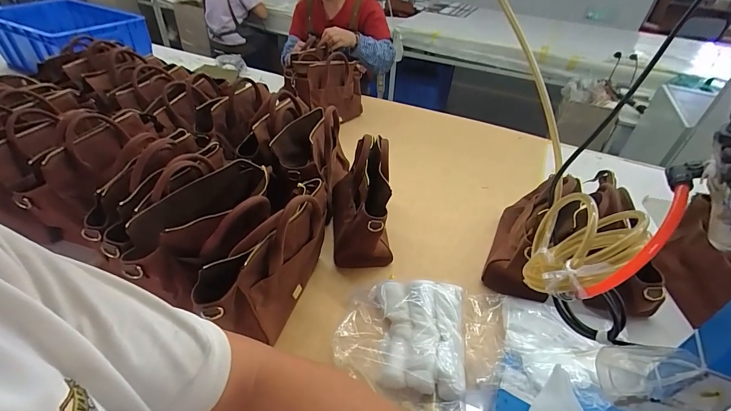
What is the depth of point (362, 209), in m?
0.70
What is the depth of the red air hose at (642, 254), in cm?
29.9
